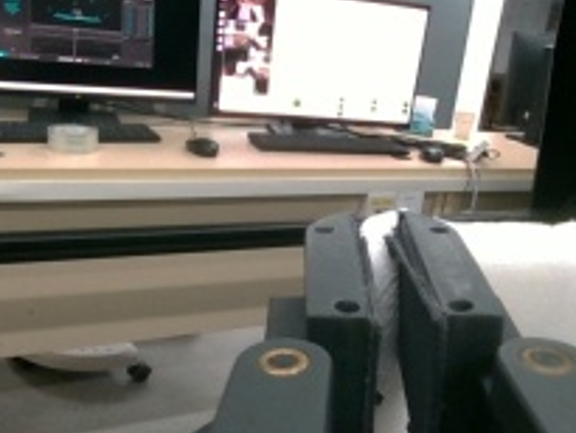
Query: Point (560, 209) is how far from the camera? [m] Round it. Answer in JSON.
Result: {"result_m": 1.4}
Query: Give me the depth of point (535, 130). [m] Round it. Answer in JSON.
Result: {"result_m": 2.2}
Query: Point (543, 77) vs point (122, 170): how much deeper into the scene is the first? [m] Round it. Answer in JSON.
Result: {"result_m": 0.9}
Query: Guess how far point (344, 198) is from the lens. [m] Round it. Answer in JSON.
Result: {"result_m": 1.5}
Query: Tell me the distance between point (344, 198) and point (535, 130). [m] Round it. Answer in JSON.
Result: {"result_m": 1.1}
